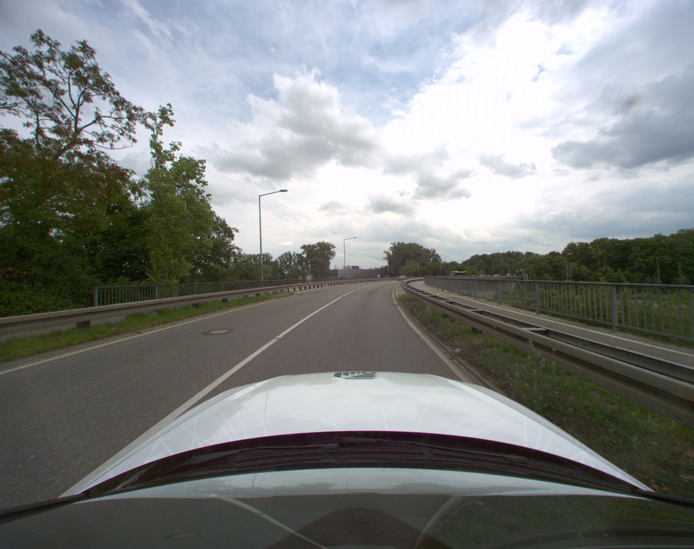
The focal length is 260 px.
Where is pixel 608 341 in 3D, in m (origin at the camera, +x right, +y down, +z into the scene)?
(4.81, 1.27, 4.85)

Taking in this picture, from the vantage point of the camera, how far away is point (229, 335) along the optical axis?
22.0 ft

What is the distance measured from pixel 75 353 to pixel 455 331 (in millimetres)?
8043

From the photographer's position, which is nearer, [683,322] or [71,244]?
[683,322]

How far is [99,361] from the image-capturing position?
188 inches

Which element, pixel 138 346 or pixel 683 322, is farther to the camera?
pixel 138 346

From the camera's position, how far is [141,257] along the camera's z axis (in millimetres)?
15050

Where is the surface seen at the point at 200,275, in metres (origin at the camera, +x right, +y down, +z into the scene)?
(-14.26, 0.19, 24.48)

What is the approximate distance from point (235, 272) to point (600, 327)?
23.5 m

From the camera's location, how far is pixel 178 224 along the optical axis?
1484cm

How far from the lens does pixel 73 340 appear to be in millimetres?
5559

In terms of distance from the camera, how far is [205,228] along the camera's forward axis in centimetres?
1448

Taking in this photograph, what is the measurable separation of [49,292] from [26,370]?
684 centimetres

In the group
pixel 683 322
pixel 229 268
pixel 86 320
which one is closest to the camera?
pixel 683 322

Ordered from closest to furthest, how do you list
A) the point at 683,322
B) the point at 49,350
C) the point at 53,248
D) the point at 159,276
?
1. the point at 683,322
2. the point at 49,350
3. the point at 53,248
4. the point at 159,276

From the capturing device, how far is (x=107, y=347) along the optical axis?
18.7 ft

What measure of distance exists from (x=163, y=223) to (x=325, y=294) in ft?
35.8

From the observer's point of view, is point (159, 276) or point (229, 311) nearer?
point (229, 311)

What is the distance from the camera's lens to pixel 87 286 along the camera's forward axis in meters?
10.1

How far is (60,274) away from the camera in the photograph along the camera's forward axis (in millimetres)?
9409

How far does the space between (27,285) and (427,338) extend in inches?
500

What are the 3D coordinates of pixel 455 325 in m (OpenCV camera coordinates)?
(2.54, 1.28, 6.36)

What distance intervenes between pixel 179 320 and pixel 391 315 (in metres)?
7.20
